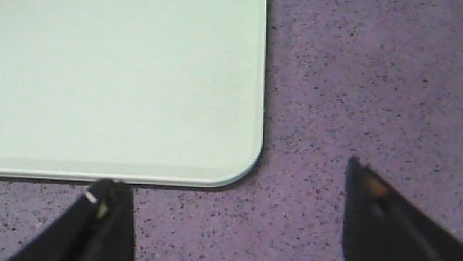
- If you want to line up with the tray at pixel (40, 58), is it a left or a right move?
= left
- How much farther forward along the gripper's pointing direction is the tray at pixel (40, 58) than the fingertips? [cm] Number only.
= 29.2
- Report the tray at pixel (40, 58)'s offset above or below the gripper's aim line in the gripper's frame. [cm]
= down by 6.8
